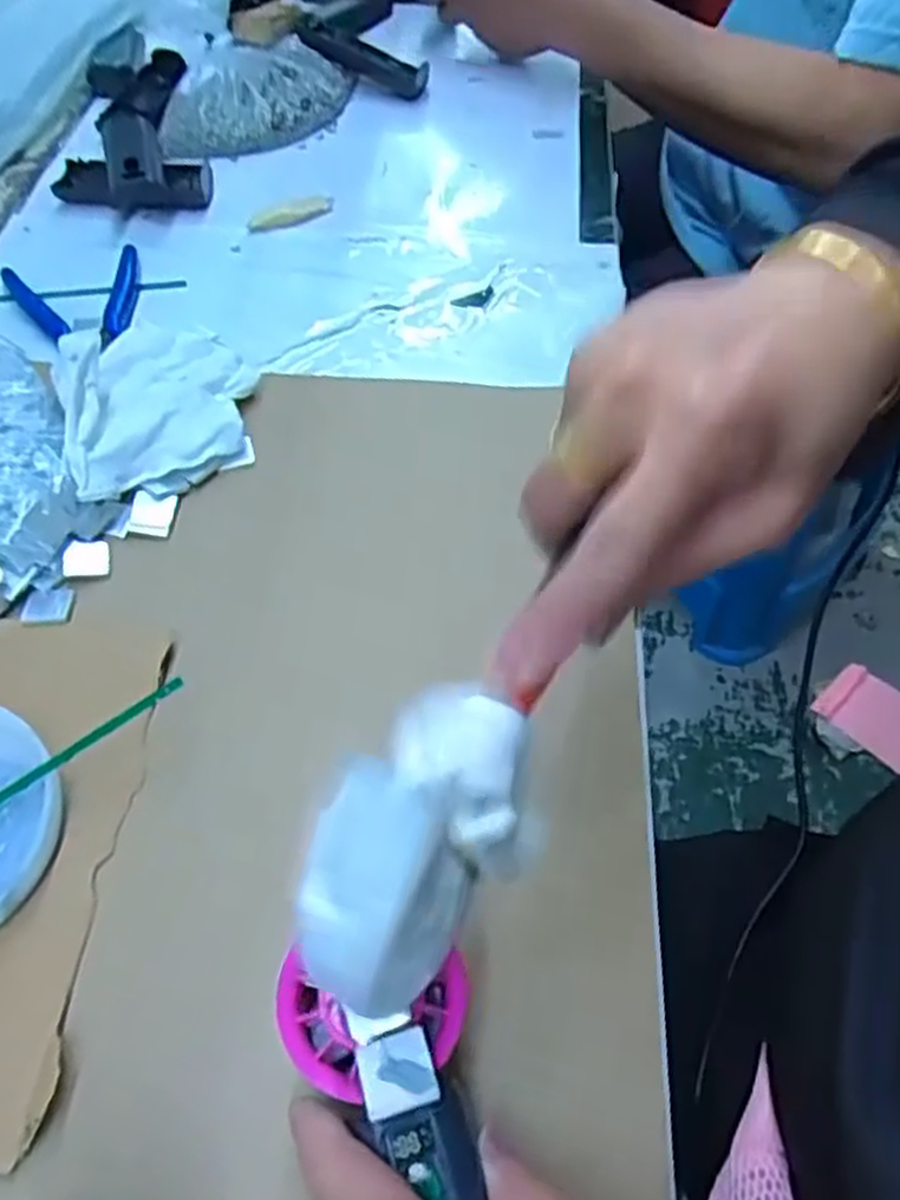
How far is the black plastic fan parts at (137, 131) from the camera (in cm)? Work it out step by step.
Edge pixels: (159, 49), (158, 210)
Physical span ≈ 11.7 cm
Span in pixels = √((159 - 158)² + (210 - 49)²) = 161 px
Focal length ≈ 870 px
Depth = focal length × physical span / span in pixels = 870 × 11.7 / 161 = 63.2 cm
